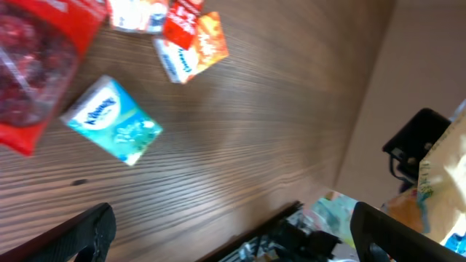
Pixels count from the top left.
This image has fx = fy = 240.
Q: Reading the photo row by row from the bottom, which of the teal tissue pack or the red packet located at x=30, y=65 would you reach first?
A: the teal tissue pack
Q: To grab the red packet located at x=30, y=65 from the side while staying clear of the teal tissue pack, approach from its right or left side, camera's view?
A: left
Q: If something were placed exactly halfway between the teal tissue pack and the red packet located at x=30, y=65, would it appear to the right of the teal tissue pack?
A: no
